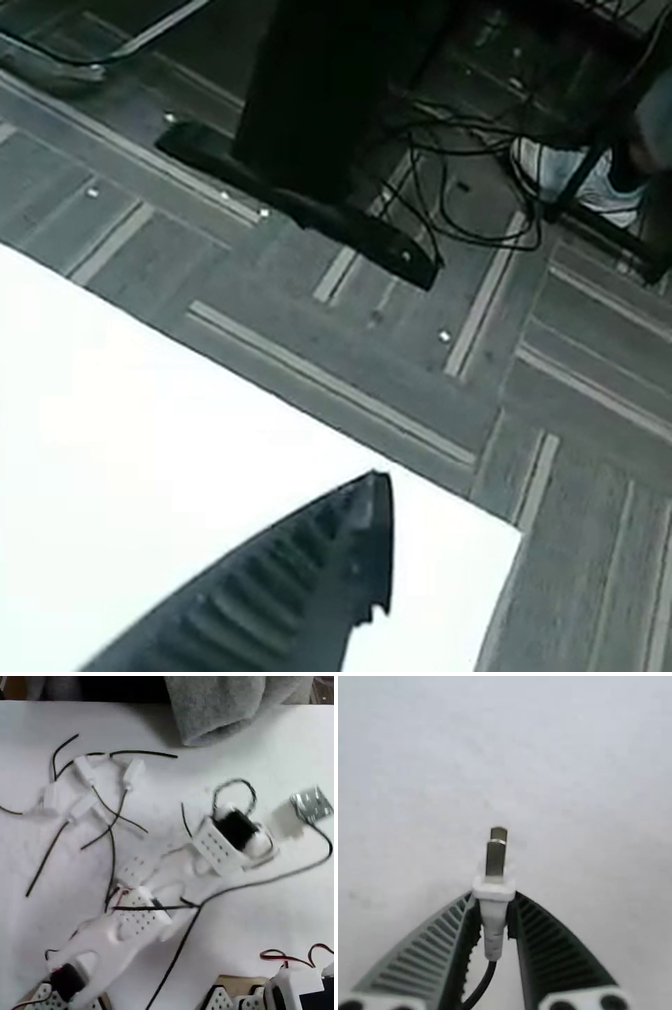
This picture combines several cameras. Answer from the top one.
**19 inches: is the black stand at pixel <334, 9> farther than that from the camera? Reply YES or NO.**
YES

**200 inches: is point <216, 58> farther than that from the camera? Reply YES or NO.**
NO

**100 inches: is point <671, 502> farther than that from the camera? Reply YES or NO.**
NO

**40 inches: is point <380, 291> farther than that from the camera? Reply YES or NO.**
YES

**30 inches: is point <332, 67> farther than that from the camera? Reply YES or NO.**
YES

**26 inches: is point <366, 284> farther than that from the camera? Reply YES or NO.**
YES

